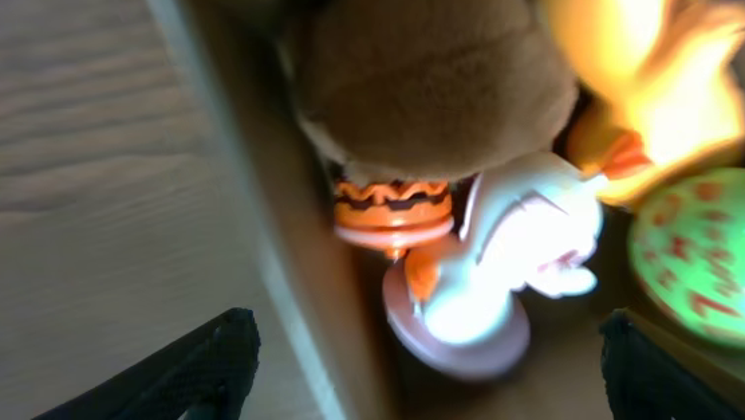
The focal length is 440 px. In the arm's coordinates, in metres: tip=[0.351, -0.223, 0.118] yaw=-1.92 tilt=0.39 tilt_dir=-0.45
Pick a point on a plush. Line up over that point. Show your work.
Plush: pixel (438, 86)
Where the gripper would land: (412, 250)
Error right in the picture ≈ 0.008 m
Error up in the picture ≈ 0.060 m
Picture right, in the arm's axes = (cos(yaw), sin(yaw)) = (cos(-1.92), sin(-1.92)) = (-0.342, -0.940)
Picture up, in the arm's axes = (-sin(yaw), cos(yaw)) = (0.940, -0.342)
Move = error right × picture right + error up × picture up = 0.008 × (-0.342, -0.940) + 0.060 × (0.940, -0.342) = (0.054, -0.028) m
New position = tip + move = (0.351, -0.223) + (0.054, -0.028) = (0.405, -0.251) m
Distance to move = √(0.054² + (-0.028)²) = 0.061 m
Lined up before the move (within 0.02 m)? 0.061 ≥ 0.02, so no
